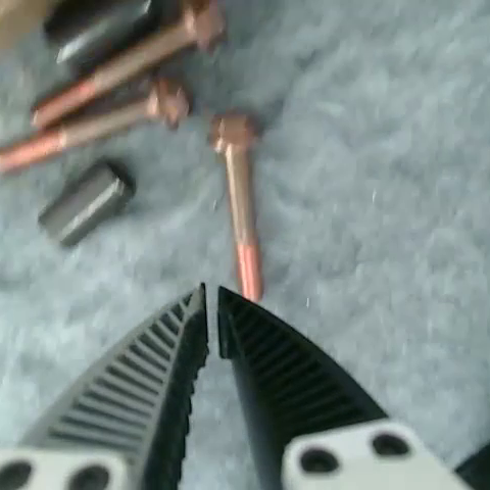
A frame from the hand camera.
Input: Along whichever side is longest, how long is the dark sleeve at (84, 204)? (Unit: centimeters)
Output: Roughly 4.0 cm.
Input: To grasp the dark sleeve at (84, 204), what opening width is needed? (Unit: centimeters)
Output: I'd put it at 1.8 cm.
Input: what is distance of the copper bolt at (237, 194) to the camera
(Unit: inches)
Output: The depth is 6.7 in.
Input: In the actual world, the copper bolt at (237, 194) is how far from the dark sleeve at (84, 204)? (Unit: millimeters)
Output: roughly 57 mm
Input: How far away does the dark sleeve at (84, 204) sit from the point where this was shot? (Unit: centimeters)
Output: Roughly 17.2 cm.
